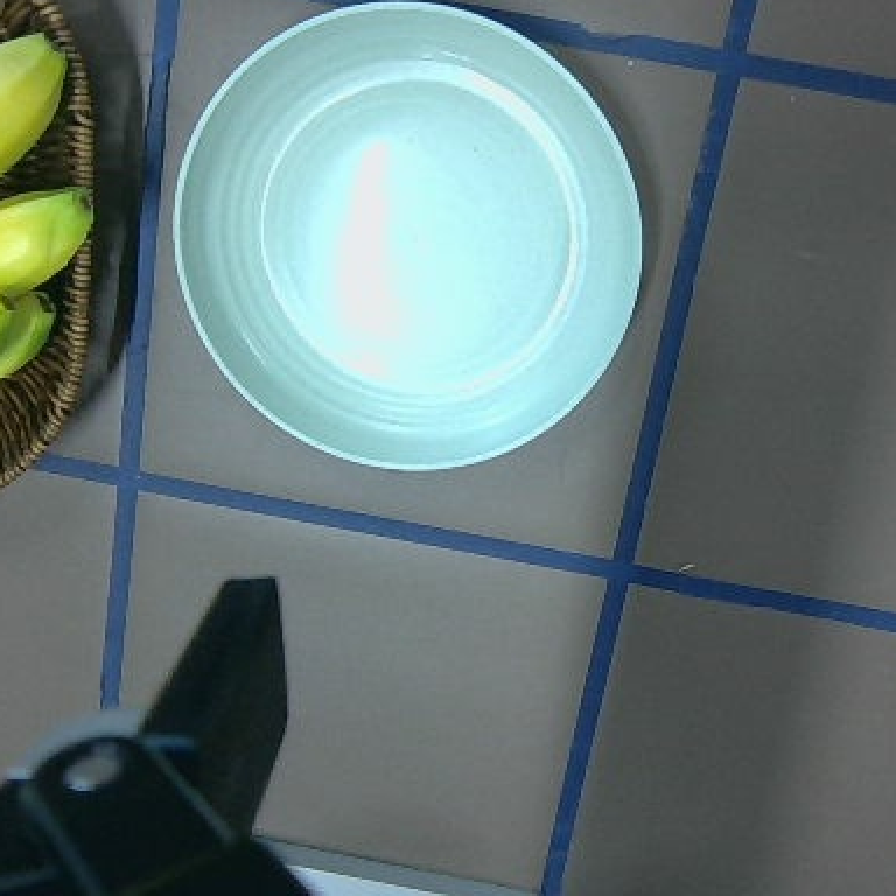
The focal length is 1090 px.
Operator: 0.08 m: is the plate wider than that?
a) Yes
b) No
Robot: a) Yes
Operator: Distance of the plate from the lens?
a) 0.15 m
b) 0.26 m
c) 0.47 m
Robot: c) 0.47 m
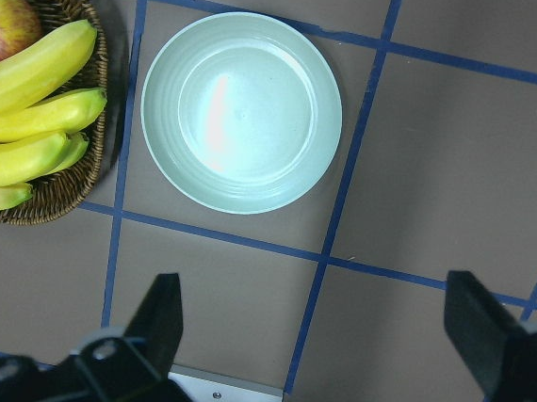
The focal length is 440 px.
Operator: Distance of the plate from the lens?
a) 0.44 m
b) 0.76 m
c) 1.29 m
Robot: a) 0.44 m
